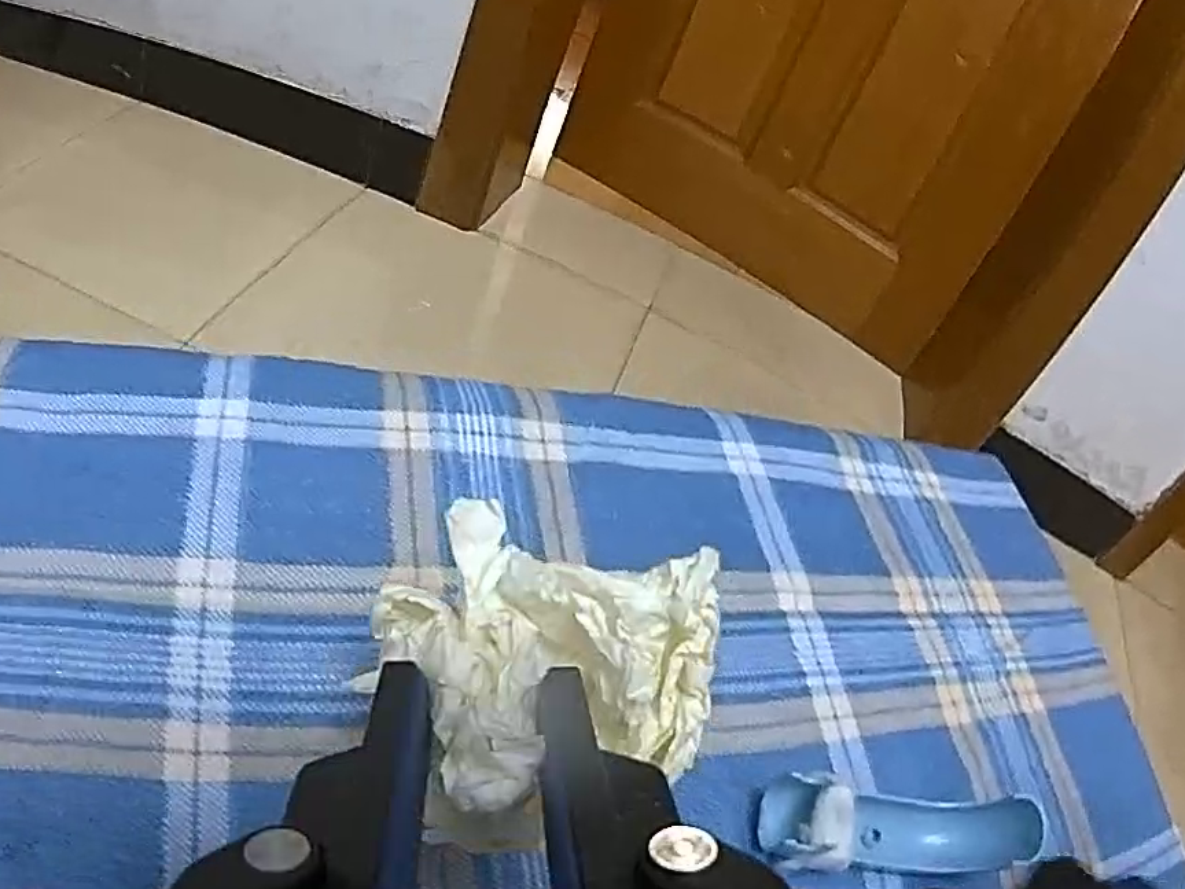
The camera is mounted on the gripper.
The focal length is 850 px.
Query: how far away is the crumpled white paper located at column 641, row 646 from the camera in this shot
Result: Around 127 millimetres.
